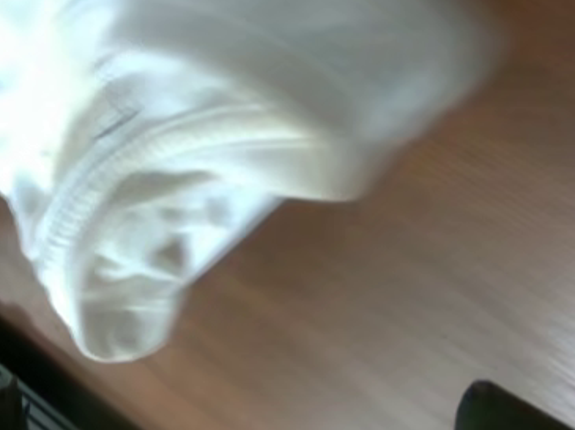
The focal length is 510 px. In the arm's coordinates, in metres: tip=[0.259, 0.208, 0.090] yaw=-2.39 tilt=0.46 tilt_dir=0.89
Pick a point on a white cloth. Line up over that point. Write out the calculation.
White cloth: at (174, 131)
Going straight down, the gripper lands at: (376, 193)
Offset right in the picture: about -0.049 m
Offset up in the picture: about 0.028 m
Picture right, in the arm's axes = (cos(yaw), sin(yaw)) = (cos(-2.39), sin(-2.39)) = (-0.731, -0.683)
Picture up, in the arm's axes = (-sin(yaw), cos(yaw)) = (0.683, -0.731)
Move = offset right * picture right + offset up * picture up = -0.049 * (-0.731, -0.683) + 0.028 * (0.683, -0.731) = (0.055, 0.013) m
Goal = tip + move = (0.259, 0.208) + (0.055, 0.013) = (0.314, 0.221) m
Length of the move = sqrt(0.055^2 + 0.013^2) = 0.057 m
Lined up to begin with (within 0.02 m)? 0.057 >= 0.02, so no
